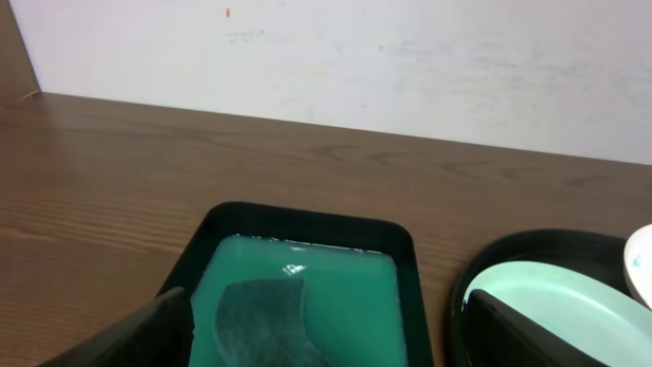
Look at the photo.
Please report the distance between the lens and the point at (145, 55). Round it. approximately 54 cm
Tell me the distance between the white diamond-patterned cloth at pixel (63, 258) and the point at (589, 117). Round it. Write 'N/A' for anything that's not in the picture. N/A
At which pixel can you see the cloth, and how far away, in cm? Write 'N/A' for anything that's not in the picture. (264, 325), 23 cm
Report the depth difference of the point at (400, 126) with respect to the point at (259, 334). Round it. approximately 35 cm
